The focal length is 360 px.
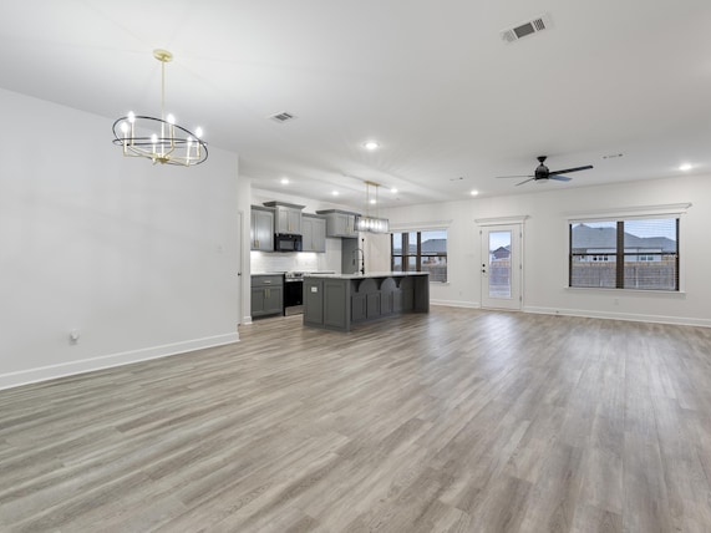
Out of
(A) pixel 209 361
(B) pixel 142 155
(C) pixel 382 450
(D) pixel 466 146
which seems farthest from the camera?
(D) pixel 466 146

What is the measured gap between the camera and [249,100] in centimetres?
364

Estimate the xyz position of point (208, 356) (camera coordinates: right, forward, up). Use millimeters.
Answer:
(-1890, 4539, -1157)

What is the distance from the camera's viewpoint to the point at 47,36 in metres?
2.60

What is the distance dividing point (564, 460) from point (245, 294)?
5.93m

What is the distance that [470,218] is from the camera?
9443 millimetres

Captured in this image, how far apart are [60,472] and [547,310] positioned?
8.80 m

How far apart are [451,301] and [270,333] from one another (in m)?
5.50

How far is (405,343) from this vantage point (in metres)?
5.33

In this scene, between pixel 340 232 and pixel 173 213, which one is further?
pixel 340 232

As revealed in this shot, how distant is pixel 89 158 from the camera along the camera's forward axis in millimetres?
3940

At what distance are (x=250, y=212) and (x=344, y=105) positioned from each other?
4187 millimetres

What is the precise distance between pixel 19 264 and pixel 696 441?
5896mm

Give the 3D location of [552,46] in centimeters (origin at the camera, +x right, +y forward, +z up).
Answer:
(150, 276, 168)

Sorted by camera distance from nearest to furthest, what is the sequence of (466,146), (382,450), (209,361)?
1. (382,450)
2. (209,361)
3. (466,146)

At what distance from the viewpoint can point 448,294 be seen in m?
9.84

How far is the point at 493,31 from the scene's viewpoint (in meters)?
2.58

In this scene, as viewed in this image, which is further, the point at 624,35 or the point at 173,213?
the point at 173,213

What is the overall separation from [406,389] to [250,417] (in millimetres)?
1465

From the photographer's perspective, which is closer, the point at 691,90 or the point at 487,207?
the point at 691,90

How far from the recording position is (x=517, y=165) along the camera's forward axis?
614 centimetres

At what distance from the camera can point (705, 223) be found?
6.81 metres

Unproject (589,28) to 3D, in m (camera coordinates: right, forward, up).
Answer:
(1.65, 2.54, 1.68)
